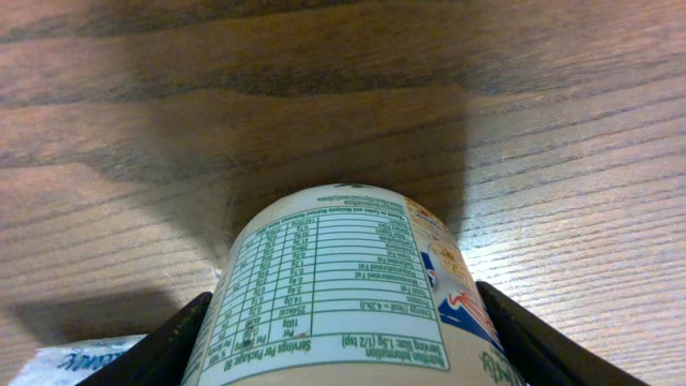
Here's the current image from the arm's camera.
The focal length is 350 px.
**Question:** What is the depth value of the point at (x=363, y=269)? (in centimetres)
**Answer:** Close to 6.6 centimetres.

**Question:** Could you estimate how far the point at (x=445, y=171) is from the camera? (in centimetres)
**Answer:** 9.1 centimetres from the camera.

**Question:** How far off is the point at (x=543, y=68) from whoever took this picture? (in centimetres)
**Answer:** It's 7.8 centimetres away.

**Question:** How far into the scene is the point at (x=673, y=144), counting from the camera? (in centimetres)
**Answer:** About 8.9 centimetres.

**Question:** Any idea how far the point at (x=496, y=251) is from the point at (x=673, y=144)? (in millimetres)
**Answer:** Approximately 52 millimetres.

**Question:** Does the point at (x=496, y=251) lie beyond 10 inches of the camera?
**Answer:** No

